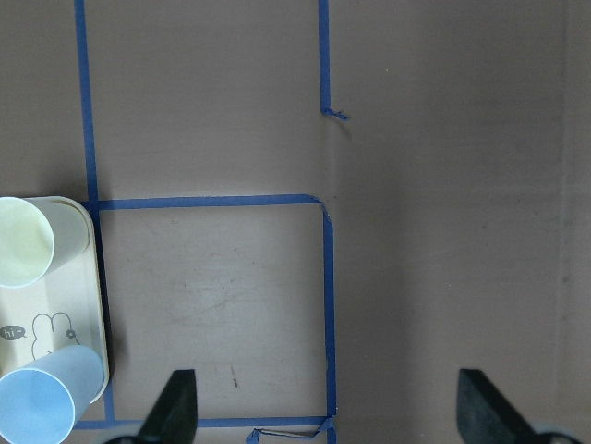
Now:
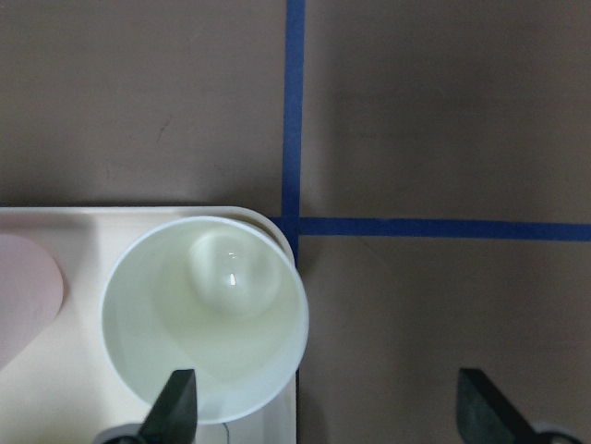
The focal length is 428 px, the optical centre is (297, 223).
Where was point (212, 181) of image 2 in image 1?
[51, 184]
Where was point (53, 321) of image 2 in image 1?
out of view
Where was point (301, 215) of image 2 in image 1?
[99, 199]
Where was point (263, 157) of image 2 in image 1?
[76, 170]
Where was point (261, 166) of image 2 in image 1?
[75, 174]
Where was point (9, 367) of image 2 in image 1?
out of view
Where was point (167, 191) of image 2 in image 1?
[29, 190]
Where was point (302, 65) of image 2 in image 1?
[92, 122]
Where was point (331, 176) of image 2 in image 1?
[112, 178]
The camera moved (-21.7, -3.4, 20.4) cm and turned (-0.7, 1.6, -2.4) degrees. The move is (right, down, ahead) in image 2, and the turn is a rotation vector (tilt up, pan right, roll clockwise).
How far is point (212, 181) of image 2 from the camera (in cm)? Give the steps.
Same point in image 1: (51, 184)
Lens distortion: small
Corrected for the turn = (51, 184) rotated by (0.7, -1.6, 2.4) degrees = (36, 167)
Disparity in x = 36 − 212 = -176 px
Pixels from centre = 36 − 297 = -261 px
Depth = (focal length × move right − pixels from centre × move ahead) ÷ disparity = (428 × (-21.7) − (-261) × 20.4) ÷ (-176) = (-9287.6 − (-5324.4)) ÷ (-176) = -3963.2 ÷ (-176) = 22.5 cm
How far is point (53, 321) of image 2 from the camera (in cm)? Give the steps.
Same point in image 1: out of view, so can't triangulate
Estimated depth ≈ 23.1 cm
